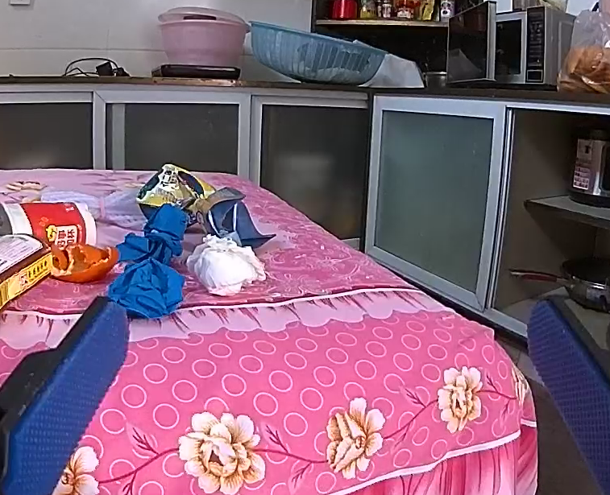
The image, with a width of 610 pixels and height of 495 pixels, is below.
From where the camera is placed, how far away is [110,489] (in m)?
0.235

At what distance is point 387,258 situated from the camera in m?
1.732

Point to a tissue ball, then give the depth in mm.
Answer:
(225,266), 390 mm

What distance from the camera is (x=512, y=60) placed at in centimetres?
139.0

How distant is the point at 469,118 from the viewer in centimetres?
128.6

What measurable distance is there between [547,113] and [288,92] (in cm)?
83.3

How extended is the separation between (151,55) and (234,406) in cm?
191.7

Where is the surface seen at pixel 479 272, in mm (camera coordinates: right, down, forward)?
(484, 80, 1327)

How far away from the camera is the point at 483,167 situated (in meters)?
1.267

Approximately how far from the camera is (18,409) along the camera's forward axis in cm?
7.4

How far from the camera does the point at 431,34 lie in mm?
2072

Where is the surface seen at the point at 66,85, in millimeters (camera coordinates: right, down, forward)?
(-709, -446, 1279)

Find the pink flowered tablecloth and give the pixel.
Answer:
[297,359]

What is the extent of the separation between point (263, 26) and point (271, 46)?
7.8cm

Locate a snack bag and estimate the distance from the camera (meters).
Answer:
(174, 190), 0.554 meters

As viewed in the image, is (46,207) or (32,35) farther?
(32,35)

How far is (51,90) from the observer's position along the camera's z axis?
126.8 centimetres

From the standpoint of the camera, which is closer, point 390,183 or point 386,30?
point 390,183

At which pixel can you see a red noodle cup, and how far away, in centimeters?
(61,230), 40.8 centimeters

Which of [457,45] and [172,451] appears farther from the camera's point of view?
[457,45]

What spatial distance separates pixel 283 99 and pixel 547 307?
62.09 inches
